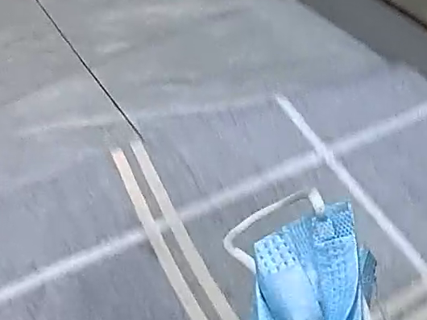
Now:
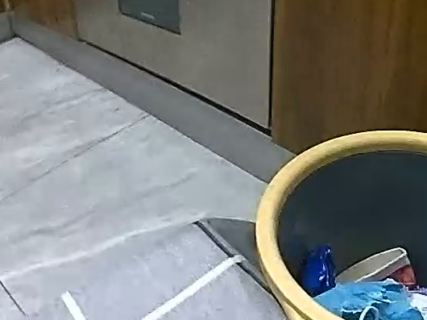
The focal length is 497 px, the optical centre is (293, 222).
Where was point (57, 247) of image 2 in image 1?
[194, 97]
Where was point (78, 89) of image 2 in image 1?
out of view
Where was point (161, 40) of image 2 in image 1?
out of view
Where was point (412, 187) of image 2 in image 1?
out of view
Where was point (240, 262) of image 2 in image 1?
out of view
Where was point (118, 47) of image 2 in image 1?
out of view
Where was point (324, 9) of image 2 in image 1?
out of view
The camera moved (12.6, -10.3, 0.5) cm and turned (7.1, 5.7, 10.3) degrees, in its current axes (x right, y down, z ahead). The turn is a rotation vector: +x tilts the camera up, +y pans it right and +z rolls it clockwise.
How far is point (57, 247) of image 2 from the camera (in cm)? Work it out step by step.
Same point in image 1: (194, 97)
Lens distortion: too large to triangulate
Estimated depth ≈ 72.4 cm
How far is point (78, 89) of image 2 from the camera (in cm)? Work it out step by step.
Same point in image 1: out of view, so can't triangulate
Estimated depth ≈ 107.7 cm
